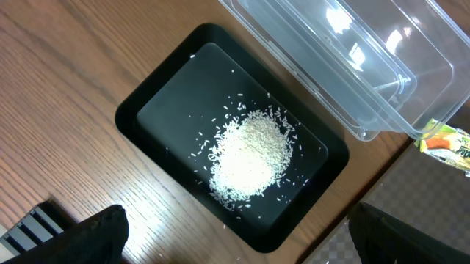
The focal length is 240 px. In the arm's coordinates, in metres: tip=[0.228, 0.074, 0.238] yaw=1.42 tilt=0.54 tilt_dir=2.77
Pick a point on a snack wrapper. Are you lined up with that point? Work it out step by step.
Snack wrapper: pixel (446, 147)
Spot straight below the gripper: (213, 167)
Error right in the picture ≈ 0.351 m
Error up in the picture ≈ 0.031 m
Picture right, in the arm's axes = (cos(yaw), sin(yaw)) = (cos(1.42), sin(1.42)) = (0.150, 0.989)
Picture up, in the arm's axes = (-sin(yaw), cos(yaw)) = (-0.989, 0.150)
Move = error right * picture right + error up * picture up = 0.351 * (0.150, 0.989) + 0.031 * (-0.989, 0.150) = (0.022, 0.352) m
Goal = tip + move = (0.228, 0.074) + (0.022, 0.352) = (0.250, 0.426) m
Distance to move = sqrt(0.022^2 + 0.352^2) = 0.353 m
Lined up (within 0.02 m)? 0.353 >= 0.02, so no
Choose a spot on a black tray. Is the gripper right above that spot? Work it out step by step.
Black tray: pixel (209, 72)
Spot straight below the gripper: (213, 167)
Error right in the picture ≈ -0.008 m
Error up in the picture ≈ 0.137 m
Picture right, in the arm's axes = (cos(yaw), sin(yaw)) = (cos(1.42), sin(1.42)) = (0.150, 0.989)
Picture up, in the arm's axes = (-sin(yaw), cos(yaw)) = (-0.989, 0.150)
Move = error right * picture right + error up * picture up = -0.008 * (0.150, 0.989) + 0.137 * (-0.989, 0.150) = (-0.137, 0.013) m
Goal = tip + move = (0.228, 0.074) + (-0.137, 0.013) = (0.091, 0.087) m
Distance to move = sqrt((-0.137)^2 + 0.013^2) = 0.138 m
Lined up (within 0.02 m)? 0.138 >= 0.02, so no
